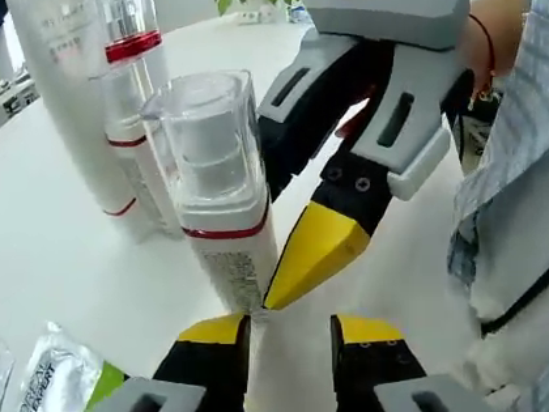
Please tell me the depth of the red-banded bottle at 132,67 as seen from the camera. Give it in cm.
Roughly 11.5 centimeters.
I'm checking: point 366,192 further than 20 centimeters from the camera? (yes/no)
no
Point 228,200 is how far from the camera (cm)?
7.7 centimeters from the camera.
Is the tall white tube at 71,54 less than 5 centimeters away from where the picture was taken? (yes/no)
no
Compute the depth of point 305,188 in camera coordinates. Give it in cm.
I'd say 21.5 centimeters.
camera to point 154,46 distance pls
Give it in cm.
Its depth is about 14.7 centimeters.
